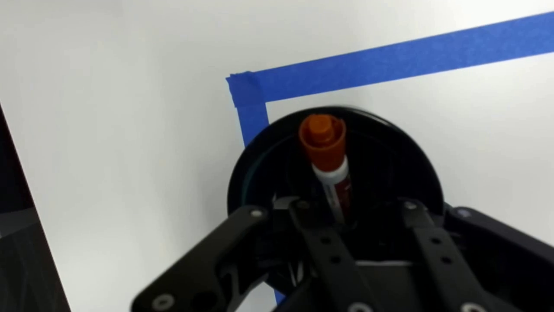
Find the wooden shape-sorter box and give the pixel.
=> I don't see the wooden shape-sorter box anywhere in the frame.
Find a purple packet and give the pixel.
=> I can't answer that: there isn't a purple packet in the photo.
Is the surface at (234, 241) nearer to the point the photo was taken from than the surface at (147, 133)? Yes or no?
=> yes
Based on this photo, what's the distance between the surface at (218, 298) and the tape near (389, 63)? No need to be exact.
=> distance from the surface at (218, 298) to the tape near (389, 63) is roughly 187 mm
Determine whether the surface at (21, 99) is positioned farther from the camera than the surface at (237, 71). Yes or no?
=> yes
